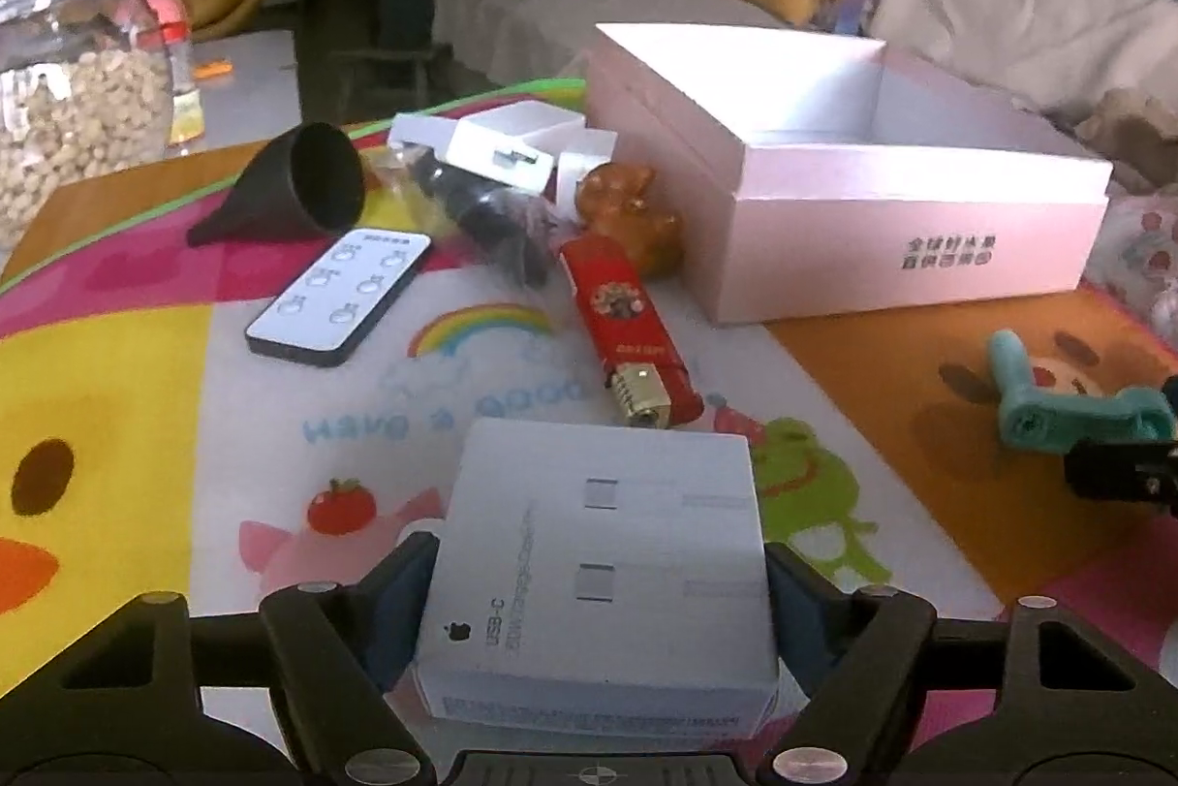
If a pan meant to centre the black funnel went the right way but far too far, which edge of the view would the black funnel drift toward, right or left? right
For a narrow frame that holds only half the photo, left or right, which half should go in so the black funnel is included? left
